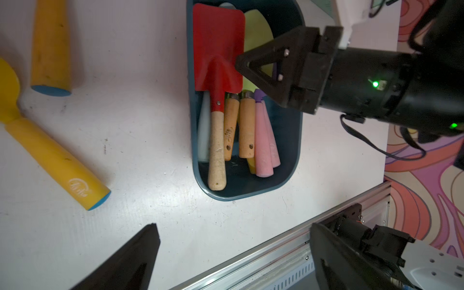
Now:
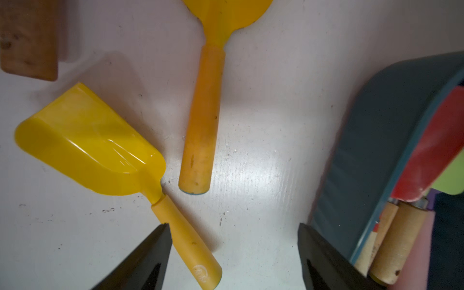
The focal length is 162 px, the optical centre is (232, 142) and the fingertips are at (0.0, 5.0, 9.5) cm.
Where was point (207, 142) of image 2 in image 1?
[54, 42]
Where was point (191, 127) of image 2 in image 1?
[35, 31]
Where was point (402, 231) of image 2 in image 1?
[244, 115]
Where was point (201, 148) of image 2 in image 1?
[47, 47]
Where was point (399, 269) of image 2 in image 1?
[251, 144]
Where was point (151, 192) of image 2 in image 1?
[4, 112]
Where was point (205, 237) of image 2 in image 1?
[90, 167]
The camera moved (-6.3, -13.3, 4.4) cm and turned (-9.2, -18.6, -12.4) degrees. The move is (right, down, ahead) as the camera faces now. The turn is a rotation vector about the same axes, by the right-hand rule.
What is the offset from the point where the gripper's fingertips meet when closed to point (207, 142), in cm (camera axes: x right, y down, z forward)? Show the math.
Match in image 1: (54, 42)
Lens distortion: small
Corrected for the turn = (54, 42) rotated by (9.2, 18.6, 12.4) degrees = (151, 4)
Disparity in y = 4 - 142 = -138 px
Pixels from centre = 4 - 142 = -138 px
Depth = (focal length * move down - pixels from centre * move ahead) / disparity = (162 * (-13.3) - (-138) * 4.4) / (-138) = (-2154.6 - (-607.2)) / (-138) = -1547.4 / (-138) = 11.2 cm
Right of the camera = (x - centre x) * depth / focal length = (207 - 232) * 11.2 / 162 = -1.7 cm
Down from the camera = (y - centre y) * depth / focal length = (142 - 142) * 11.2 / 162 = 0.0 cm
From the fingertips = (right, down, depth) - fingertips = (-1.7, 0.0, 11.2) - (0.0, 5.0, 9.5) = (-1.7, -5.0, 1.7) cm
Is that point where the fingertips would close? no
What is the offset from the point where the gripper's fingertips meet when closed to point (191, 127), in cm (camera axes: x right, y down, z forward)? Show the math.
Match in image 1: (35, 31)
Lens distortion: small
Corrected for the turn = (35, 31) rotated by (9.2, 18.6, 12.4) degrees = (140, -6)
Disparity in y = -6 - 127 = -133 px
Pixels from centre = -6 - 142 = -148 px
Depth = (focal length * move down - pixels from centre * move ahead) / disparity = (162 * (-13.3) - (-148) * 4.4) / (-133) = (-2154.6 - (-651.2)) / (-133) = -1503.4 / (-133) = 11.3 cm
Right of the camera = (x - centre x) * depth / focal length = (191 - 232) * 11.3 / 162 = -2.9 cm
Down from the camera = (y - centre y) * depth / focal length = (127 - 142) * 11.3 / 162 = -1.0 cm
From the fingertips = (right, down, depth) - fingertips = (-2.9, -1.0, 11.3) - (0.0, 5.0, 9.5) = (-2.9, -6.0, 1.8) cm
Is that point where the fingertips would close? no
